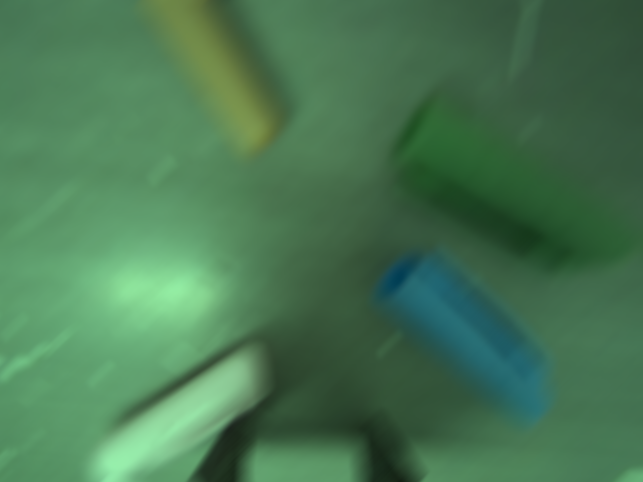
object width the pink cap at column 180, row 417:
0.7 inches
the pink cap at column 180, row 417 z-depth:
3.4 inches
